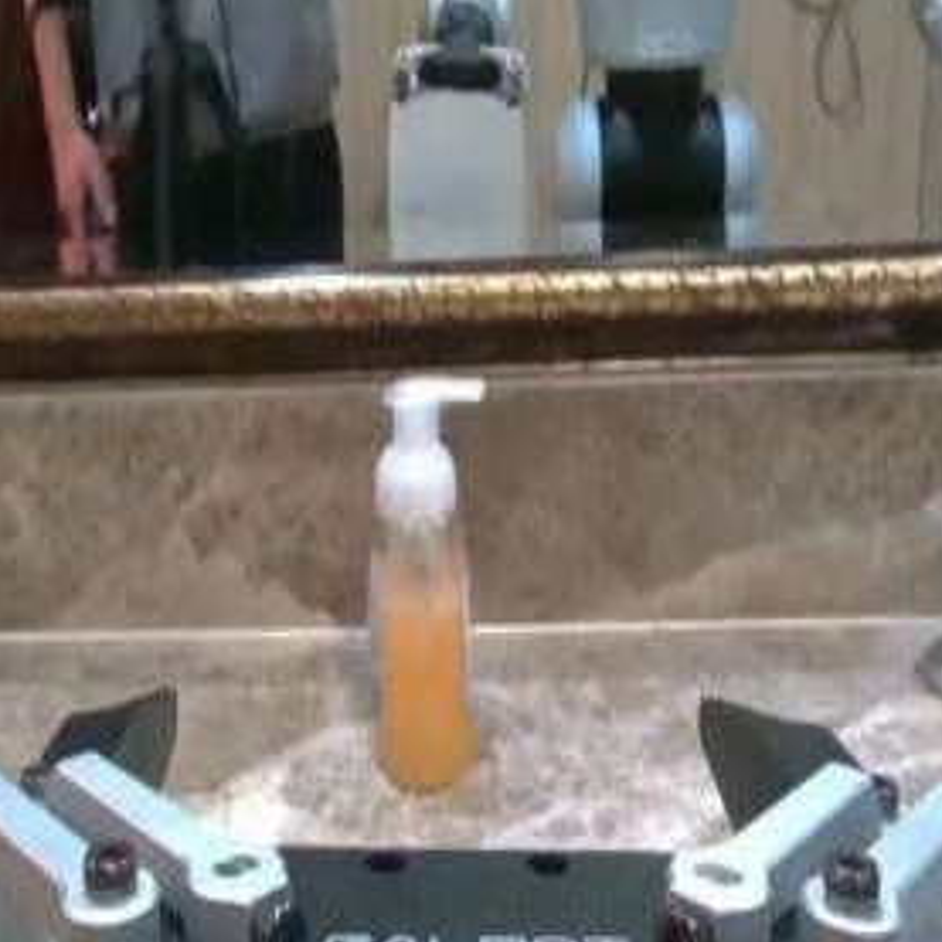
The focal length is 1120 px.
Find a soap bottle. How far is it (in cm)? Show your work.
Position in the image: (419, 569)
Endpoints: (371, 585), (467, 587)
Span in the image = sqrt((467 - 371)^2 + (587 - 585)^2) = 96 px
True span: about 4.2 cm
Depth = focal length * true span / span in the image = 1120 * 4.2 / 96 = 49.0 cm
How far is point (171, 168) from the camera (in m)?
1.437
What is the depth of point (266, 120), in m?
1.461
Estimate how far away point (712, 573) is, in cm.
59.6
